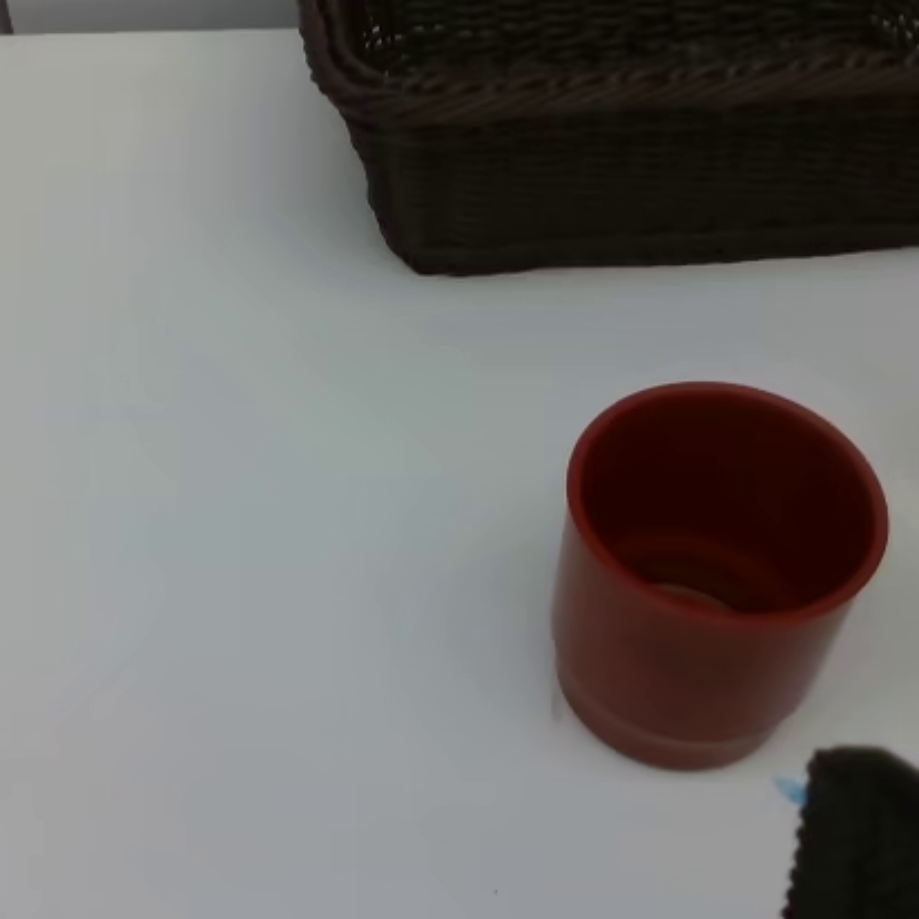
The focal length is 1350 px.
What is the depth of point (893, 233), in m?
0.57
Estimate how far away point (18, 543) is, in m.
0.47
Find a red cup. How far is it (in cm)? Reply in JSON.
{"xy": [723, 560], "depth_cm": 44.0}
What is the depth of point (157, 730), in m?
0.42
